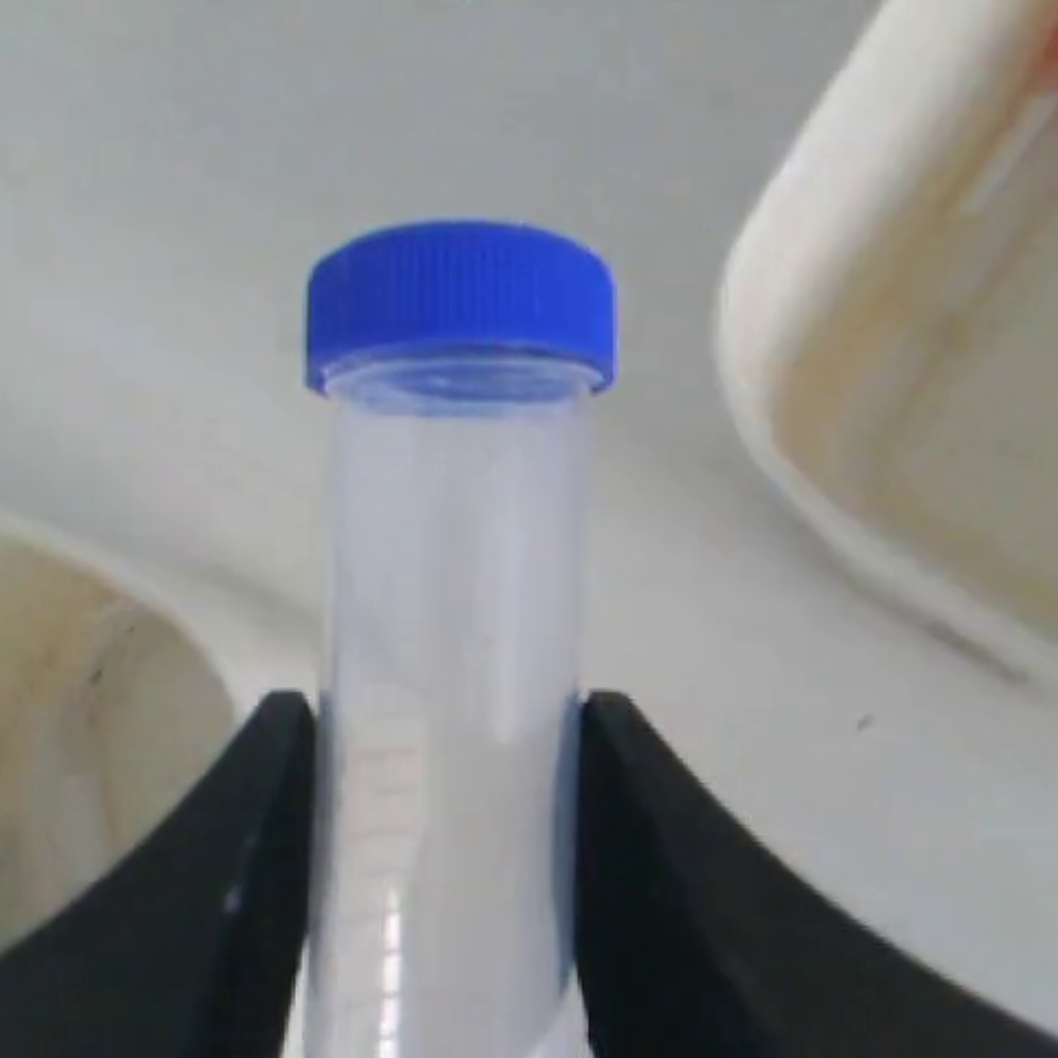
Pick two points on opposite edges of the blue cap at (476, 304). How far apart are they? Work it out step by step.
Physical size ≈ 2.9 cm
Edges: (306, 306), (613, 304)
Size in pixels = √((613 − 306)² + (306 − 304)²) = 307 px
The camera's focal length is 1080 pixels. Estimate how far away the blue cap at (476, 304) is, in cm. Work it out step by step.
Depth = focal length × physical size ÷ size in pixels = 1080 × 2.9 ÷ 307 = 10.2 cm
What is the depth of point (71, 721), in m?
0.412
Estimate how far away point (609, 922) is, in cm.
7.5
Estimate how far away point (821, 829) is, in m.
0.320
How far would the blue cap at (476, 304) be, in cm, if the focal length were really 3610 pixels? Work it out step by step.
Depth = focal length × physical size ÷ size in pixels = 3610 × 2.9 ÷ 307 = 34.1 cm
